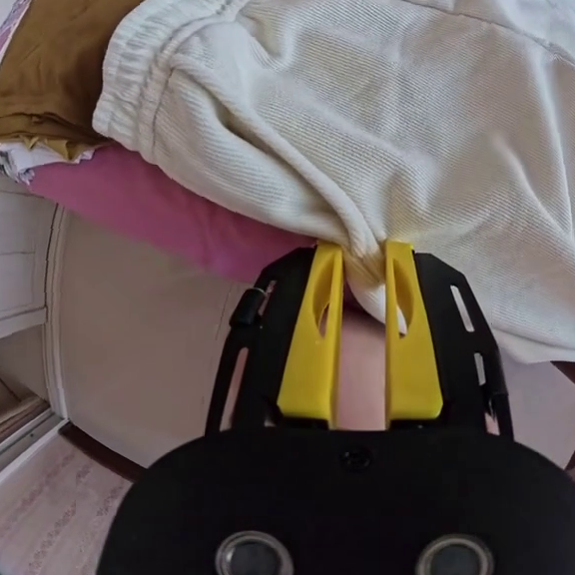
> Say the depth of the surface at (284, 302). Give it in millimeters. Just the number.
93
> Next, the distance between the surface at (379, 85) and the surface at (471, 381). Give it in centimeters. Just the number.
16.3
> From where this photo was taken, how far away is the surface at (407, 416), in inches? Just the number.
2.4
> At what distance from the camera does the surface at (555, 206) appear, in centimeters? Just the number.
12.2
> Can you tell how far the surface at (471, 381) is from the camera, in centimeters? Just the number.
6.1
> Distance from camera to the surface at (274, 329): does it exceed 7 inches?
No
